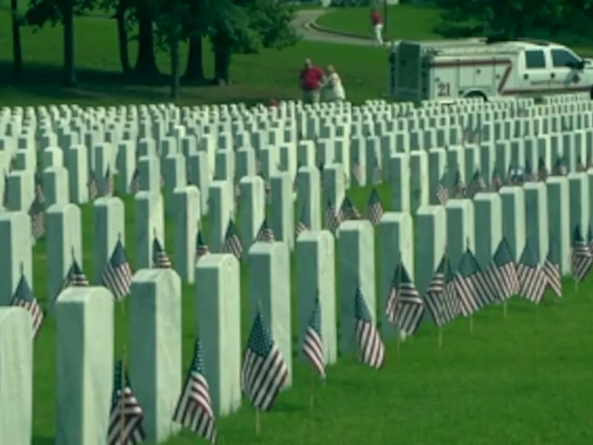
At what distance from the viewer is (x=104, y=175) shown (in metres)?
24.1

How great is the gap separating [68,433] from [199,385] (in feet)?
2.02

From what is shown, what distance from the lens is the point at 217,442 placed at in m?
9.68

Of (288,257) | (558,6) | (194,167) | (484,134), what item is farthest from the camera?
(558,6)

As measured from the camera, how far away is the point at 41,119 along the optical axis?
33.6 m

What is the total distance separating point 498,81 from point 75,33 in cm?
2733

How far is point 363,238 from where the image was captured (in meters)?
12.2

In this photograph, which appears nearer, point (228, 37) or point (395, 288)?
point (395, 288)

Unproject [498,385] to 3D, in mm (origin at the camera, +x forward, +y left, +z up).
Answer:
(11150, -1078, -869)

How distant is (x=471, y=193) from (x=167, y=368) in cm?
1202

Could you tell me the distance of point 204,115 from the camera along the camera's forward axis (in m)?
33.6

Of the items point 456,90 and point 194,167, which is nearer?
point 194,167

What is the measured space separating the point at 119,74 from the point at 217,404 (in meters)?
53.7

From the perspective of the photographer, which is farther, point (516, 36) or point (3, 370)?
point (516, 36)

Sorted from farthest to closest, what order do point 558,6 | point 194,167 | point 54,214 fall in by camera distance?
point 558,6 > point 194,167 > point 54,214

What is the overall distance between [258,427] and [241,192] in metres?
7.56

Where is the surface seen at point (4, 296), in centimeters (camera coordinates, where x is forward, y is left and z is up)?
(1329, 186, -47)

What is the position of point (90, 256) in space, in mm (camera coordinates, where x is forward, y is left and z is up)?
(17658, 1745, -285)

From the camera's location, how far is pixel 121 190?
79.5 feet

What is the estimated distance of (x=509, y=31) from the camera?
65.7 meters

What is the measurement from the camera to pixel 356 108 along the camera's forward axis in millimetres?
37541

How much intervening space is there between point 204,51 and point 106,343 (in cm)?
6362

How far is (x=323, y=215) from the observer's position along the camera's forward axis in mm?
19628
